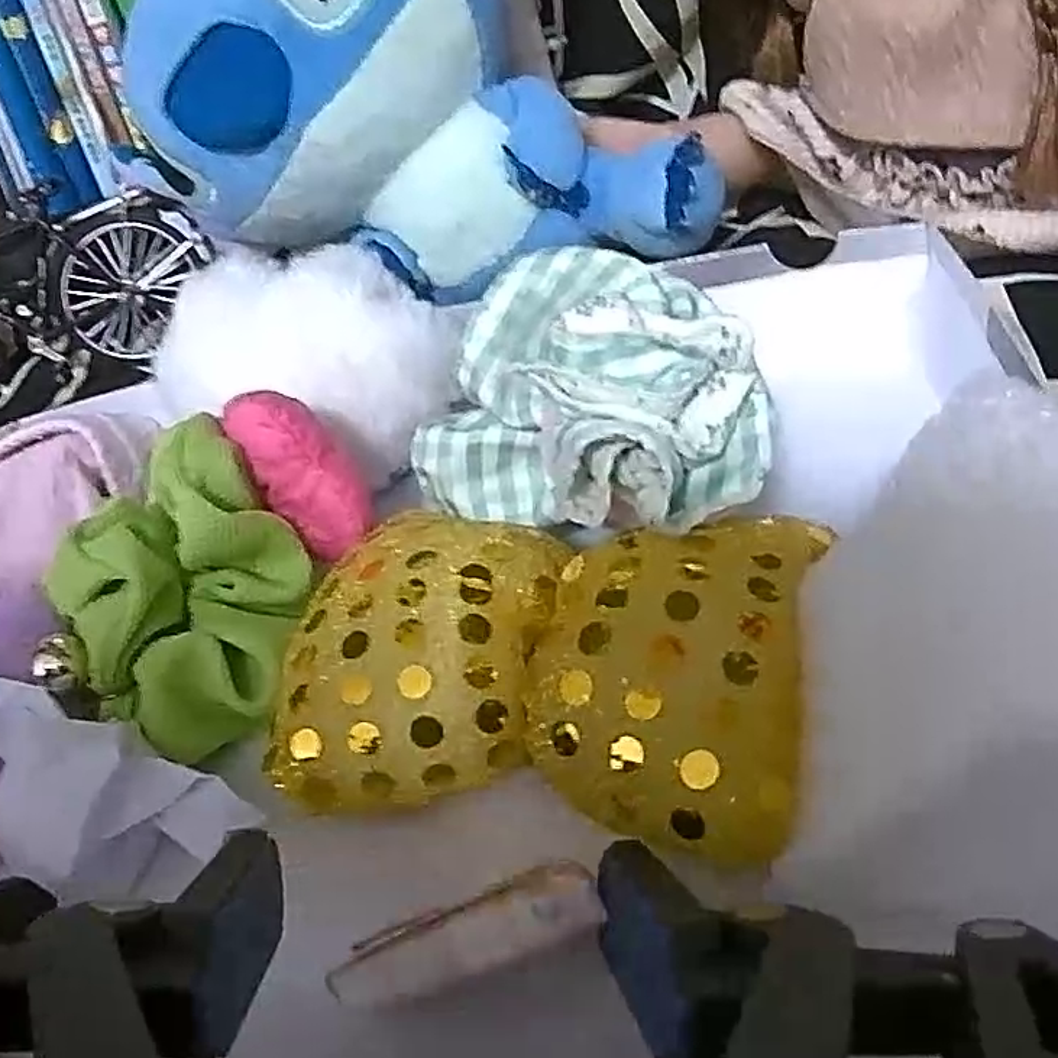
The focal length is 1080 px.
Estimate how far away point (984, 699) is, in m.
0.131
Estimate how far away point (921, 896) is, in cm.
14.0
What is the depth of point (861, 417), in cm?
25.6
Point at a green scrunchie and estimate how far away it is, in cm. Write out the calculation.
Pixel: (181, 586)
Endpoints: (86, 669), (290, 527)
Apparent span = √((290 − 86)² + (669 − 527)²) = 249 px
True span ≈ 5.6 cm
Distance from the camera = focal length × true span ÷ apparent span = 1080 × 5.6 ÷ 249 = 24.3 cm
